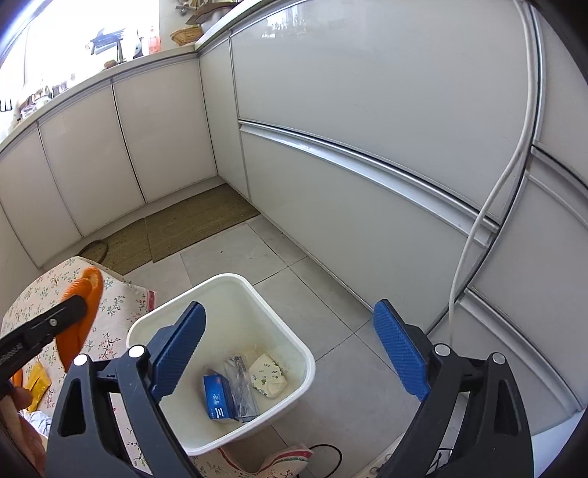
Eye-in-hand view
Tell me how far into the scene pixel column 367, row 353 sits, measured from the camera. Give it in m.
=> 0.484 metres
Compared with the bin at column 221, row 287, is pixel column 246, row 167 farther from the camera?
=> yes
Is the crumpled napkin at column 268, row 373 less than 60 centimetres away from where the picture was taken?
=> yes
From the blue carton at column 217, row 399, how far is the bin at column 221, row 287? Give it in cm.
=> 23.6 centimetres
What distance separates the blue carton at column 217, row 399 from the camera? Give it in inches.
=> 13.8 inches
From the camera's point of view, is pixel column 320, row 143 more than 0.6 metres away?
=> no
